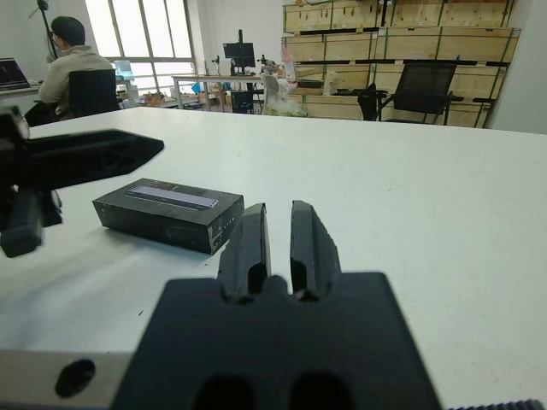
Operator: Checking: how far is the person near 73,64 from the box near 163,224? Answer in a sentence.
Robot: The distance is about 2.18 meters.
Operator: Which is nearer in depth, the box near 163,224 or the surface at 449,111? Tell me briefly.
Robot: Should be the box near 163,224.
Operator: Distance of the surface at 367,194 relative to the surface at 110,72? Tell me briefly.
Robot: Just about 2.30 meters.
Operator: Find the depth of the person near 73,64. Tell me briefly.
Robot: Somewhere near 1.63 meters.
